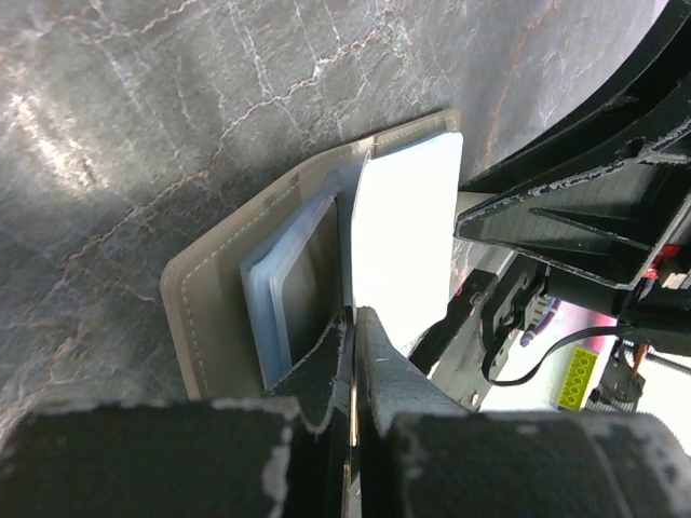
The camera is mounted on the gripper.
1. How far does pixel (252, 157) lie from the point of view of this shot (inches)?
about 5.2 inches
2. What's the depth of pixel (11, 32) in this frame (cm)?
about 8.5 centimeters
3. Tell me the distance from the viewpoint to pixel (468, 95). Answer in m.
about 0.215 meters
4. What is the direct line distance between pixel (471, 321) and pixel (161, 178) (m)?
about 0.241 meters
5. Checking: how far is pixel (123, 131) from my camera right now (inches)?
about 4.1 inches
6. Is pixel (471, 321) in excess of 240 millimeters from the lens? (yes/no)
yes
